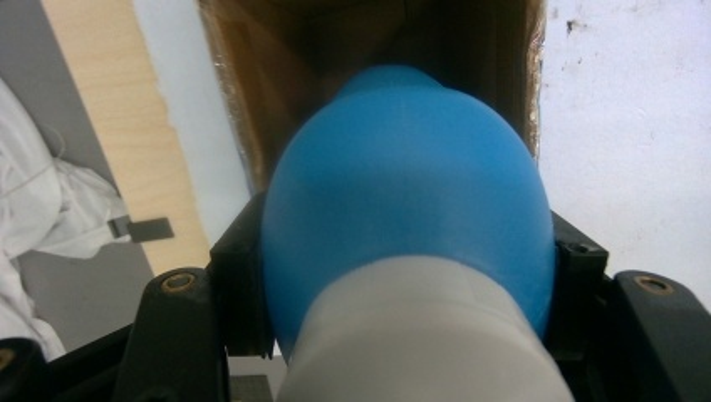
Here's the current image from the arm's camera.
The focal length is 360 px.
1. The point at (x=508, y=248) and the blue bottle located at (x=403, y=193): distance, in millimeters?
Roughly 23 mm.
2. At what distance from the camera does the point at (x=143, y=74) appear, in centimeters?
It's about 29.3 cm away.
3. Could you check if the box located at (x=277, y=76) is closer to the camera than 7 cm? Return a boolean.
False
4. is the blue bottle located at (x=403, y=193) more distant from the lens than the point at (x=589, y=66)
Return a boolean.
False
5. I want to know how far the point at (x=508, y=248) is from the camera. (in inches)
Approximately 2.7 in.
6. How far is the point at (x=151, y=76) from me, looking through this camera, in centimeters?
The depth is 29.2 cm.
